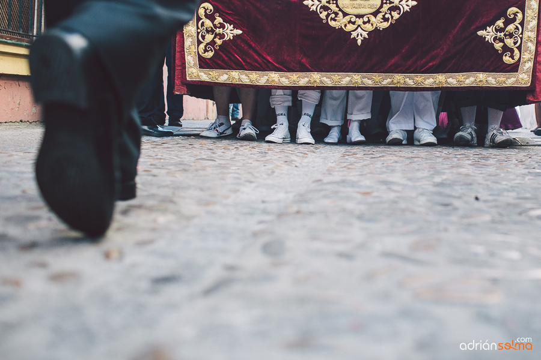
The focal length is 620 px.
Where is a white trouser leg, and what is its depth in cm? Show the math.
Position in the image: (425, 109)
Endpoints: (425, 128), (427, 91)
Size in the image = sqrt((427 - 425)^2 + (128 - 91)^2) = 37 px
Physical size: about 15.3 cm
Depth = focal length * physical size / size in the image = 620 * 15.3 / 37 = 256.4 cm
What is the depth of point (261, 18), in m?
2.432
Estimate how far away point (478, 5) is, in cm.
233.1
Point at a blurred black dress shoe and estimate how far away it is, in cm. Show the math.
Position in the image: (76, 131)
Endpoints: (64, 30), (91, 236)
Size in the image = sqrt((91 - 64)^2 + (236 - 30)^2) = 208 px
Physical size: about 32.1 cm
Depth = focal length * physical size / size in the image = 620 * 32.1 / 208 = 95.7 cm
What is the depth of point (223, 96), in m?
2.669
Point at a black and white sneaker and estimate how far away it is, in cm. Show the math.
Position in the image: (217, 129)
Endpoints: (199, 134), (231, 127)
Size in the image = sqrt((231 - 199)^2 + (134 - 127)^2) = 33 px
Physical size: about 14.1 cm
Depth = focal length * physical size / size in the image = 620 * 14.1 / 33 = 264.9 cm
